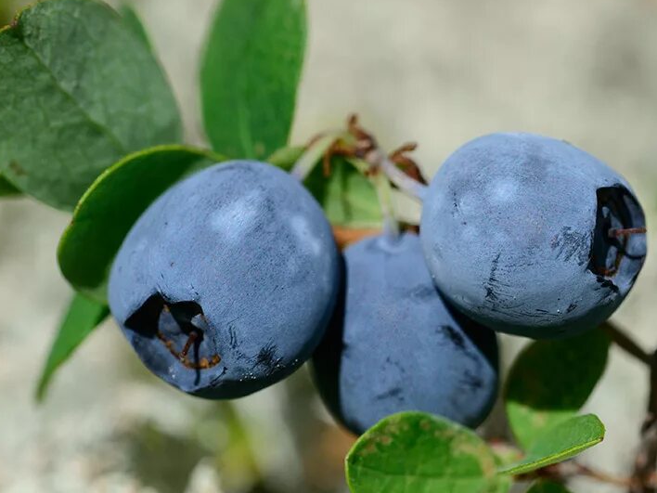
depth to the blueberry cluster at pixel (384, 290): 7.0 centimeters
the green leaf at pixel (256, 53) distance from viewpoint: 7.6 centimeters
3D distance between the blueberry at pixel (225, 280) and the green leaf at pixel (256, 53): 1.5 centimeters
the blueberry at pixel (225, 280) depth value: 6.6 centimeters
the surface at (27, 116) depth estimate: 7.1 centimeters
Euclidean the surface at (416, 436)–the blueberry cluster at pixel (384, 290): 0.7 centimeters
the surface at (230, 15) depth estimate: 7.8 centimeters
the surface at (416, 436) depth (from camera): 6.9 centimeters
